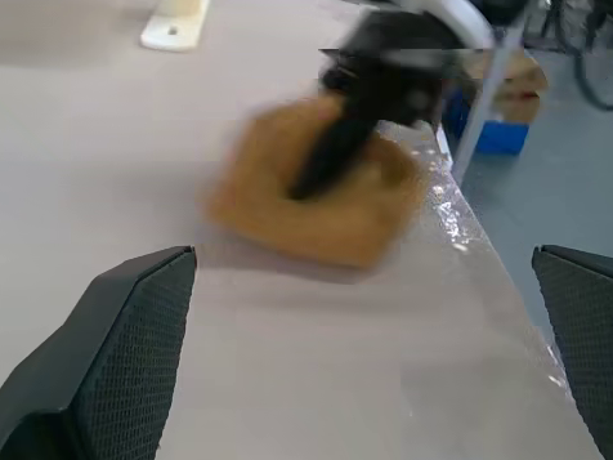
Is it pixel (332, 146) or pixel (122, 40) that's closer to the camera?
Pixel (332, 146) sits closer.
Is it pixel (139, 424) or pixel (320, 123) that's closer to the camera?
Pixel (139, 424) sits closer.
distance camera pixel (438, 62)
It's 209 millimeters away.
